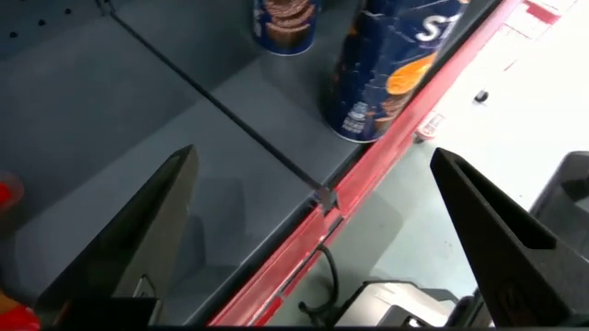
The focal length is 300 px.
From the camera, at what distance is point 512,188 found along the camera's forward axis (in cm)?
140.1

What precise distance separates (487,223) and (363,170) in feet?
0.600

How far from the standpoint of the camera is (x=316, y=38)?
329 mm

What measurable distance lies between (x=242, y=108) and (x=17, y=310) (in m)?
0.202

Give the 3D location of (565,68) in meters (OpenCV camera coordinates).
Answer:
(1.641, -0.635, 1.834)

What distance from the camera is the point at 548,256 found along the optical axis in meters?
0.078

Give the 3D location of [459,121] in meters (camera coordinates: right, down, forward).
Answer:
(0.853, -0.264, 1.559)

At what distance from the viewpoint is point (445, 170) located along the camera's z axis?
11.8 cm

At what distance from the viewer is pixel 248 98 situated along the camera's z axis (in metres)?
0.282

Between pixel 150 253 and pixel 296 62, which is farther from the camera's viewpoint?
pixel 296 62

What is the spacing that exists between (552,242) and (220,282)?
184mm

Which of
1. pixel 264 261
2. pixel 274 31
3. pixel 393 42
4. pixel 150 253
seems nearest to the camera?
pixel 150 253

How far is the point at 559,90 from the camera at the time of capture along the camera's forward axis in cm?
176.6

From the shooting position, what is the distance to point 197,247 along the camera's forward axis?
0.219m

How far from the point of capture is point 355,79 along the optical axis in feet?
0.721

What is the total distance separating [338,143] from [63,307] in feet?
0.758

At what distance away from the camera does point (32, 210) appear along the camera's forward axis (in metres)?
0.218

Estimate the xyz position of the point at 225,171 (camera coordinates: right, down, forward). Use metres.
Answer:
(-0.055, -0.001, 0.248)

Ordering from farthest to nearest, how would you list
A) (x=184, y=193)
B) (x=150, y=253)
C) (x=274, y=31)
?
(x=274, y=31) → (x=184, y=193) → (x=150, y=253)

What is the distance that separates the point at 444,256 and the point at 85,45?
4.282 ft

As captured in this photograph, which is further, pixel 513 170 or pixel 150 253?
pixel 513 170

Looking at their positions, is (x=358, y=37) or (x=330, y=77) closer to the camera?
(x=358, y=37)

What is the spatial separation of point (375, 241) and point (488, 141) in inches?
33.51
